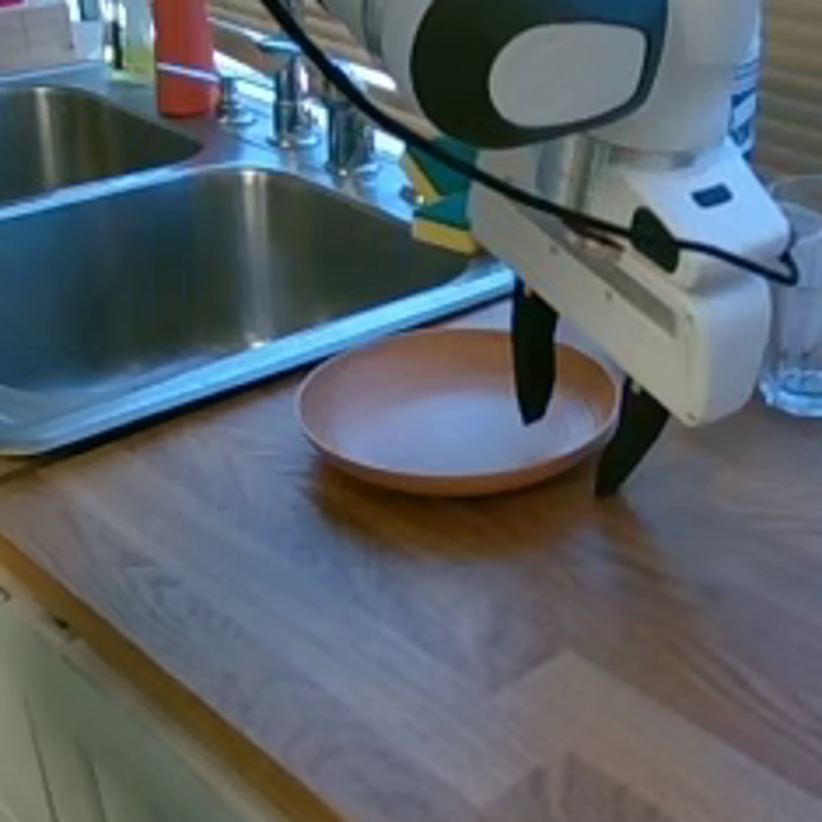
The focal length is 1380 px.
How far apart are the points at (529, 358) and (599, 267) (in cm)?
10.2
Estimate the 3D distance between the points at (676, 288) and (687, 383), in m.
0.051
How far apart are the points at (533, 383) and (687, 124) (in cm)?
21.6
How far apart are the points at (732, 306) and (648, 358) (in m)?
0.061
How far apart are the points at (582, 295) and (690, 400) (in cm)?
8.8
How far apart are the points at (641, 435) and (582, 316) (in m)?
0.069
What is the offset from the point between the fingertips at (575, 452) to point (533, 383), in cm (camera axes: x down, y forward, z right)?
-4.0, -0.3, -2.4
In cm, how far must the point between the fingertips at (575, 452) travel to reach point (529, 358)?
6.0
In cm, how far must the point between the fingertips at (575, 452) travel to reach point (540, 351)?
6.2
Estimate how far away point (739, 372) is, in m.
0.648
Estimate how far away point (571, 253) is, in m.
0.694
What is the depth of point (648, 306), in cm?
66.3
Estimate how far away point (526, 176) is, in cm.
70.3
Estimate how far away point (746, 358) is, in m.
0.646
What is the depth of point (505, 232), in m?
0.735
